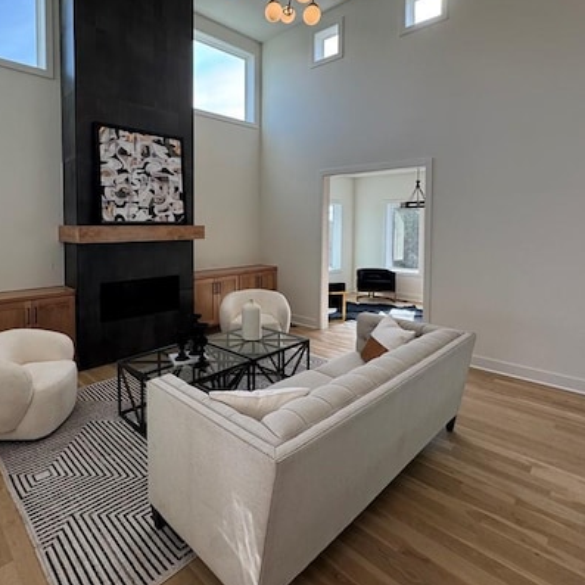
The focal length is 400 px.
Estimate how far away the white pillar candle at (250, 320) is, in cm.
359.4
